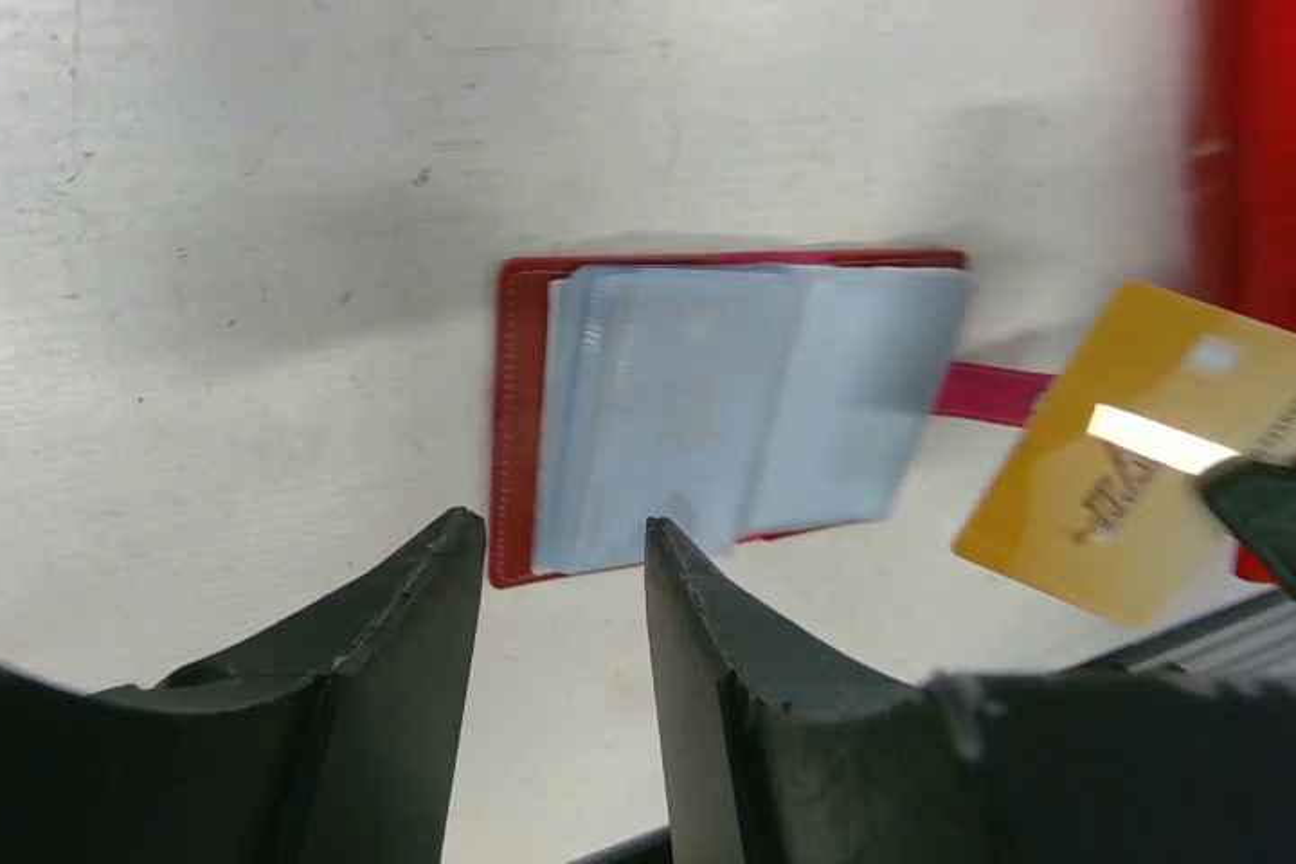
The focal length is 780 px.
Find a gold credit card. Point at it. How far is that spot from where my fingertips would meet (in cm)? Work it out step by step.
Where the fingertips would meet: pixel (559, 530), depth ≈ 14.9 cm
Gold credit card: pixel (1192, 386), depth ≈ 18.4 cm
Forward = object depth - fingertip depth = 18.4 - 14.9 = 3.5 cm
Right of the fingertips ≈ 15.0 cm
Down from the fingertips ≈ -3.0 cm
Straight-line distance = √(forward² + right² + down²) = √(3.5² + 15.0² + (-3.0)²) = 15.7 cm
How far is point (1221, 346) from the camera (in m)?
0.178
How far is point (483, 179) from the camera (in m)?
0.187
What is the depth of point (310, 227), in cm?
17.7
